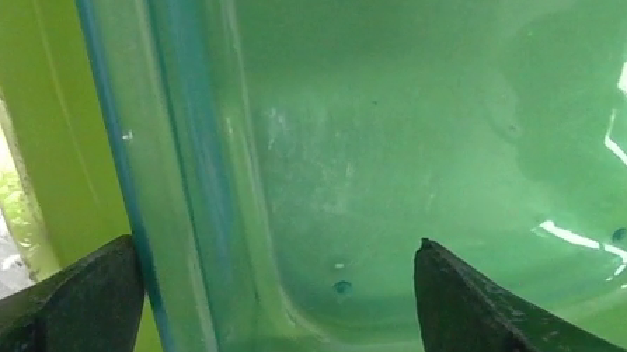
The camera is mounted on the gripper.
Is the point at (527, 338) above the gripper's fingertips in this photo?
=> No
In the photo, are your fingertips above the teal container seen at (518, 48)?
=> No
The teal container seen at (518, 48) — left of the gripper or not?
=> No
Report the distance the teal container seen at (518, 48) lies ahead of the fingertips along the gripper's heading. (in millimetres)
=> 103 mm
